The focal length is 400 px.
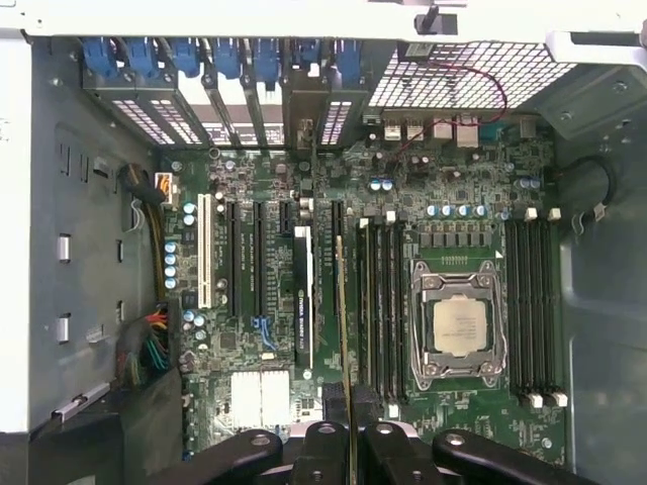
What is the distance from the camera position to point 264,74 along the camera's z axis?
20.4cm

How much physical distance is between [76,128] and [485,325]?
30.6cm

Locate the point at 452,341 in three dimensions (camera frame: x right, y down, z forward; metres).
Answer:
(0.103, 0.073, 0.316)

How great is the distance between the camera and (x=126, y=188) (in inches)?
9.85

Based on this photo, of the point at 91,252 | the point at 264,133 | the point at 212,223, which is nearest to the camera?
the point at 91,252

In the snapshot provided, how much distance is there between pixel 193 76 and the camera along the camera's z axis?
205 mm

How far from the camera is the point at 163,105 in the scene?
22.8cm

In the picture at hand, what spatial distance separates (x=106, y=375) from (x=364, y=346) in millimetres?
180

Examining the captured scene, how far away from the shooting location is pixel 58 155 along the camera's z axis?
18.5 cm

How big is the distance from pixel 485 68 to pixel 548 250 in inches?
6.77

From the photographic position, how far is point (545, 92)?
263 millimetres

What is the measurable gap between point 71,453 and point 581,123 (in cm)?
34.3

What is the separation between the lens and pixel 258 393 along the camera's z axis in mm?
301

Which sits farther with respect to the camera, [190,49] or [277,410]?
[277,410]

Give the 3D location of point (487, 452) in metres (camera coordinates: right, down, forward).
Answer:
(0.043, 0.052, 0.102)

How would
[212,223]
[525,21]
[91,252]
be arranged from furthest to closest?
[212,223], [91,252], [525,21]

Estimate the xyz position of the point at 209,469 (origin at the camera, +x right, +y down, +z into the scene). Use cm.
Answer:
(-2.6, 5.2, 9.3)

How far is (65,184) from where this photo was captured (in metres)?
0.191

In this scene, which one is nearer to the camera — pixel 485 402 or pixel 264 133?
pixel 264 133

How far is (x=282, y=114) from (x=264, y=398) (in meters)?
0.204

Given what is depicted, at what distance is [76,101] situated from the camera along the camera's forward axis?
20.0 centimetres

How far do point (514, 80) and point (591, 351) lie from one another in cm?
20.9

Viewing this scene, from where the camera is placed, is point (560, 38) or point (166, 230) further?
point (166, 230)
